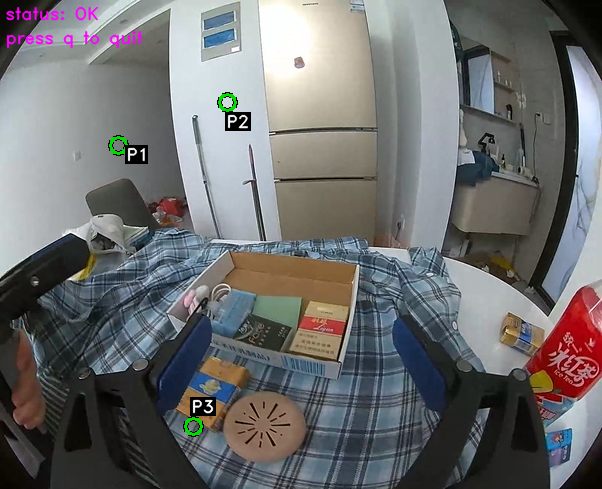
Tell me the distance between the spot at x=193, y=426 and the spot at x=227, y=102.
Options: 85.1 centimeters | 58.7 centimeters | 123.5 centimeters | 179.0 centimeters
179.0 centimeters
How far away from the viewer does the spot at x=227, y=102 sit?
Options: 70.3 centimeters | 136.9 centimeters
136.9 centimeters
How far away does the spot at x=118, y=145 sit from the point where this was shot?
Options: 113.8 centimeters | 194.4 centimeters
194.4 centimeters
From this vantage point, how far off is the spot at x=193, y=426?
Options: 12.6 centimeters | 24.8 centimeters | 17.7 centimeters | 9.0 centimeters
17.7 centimeters
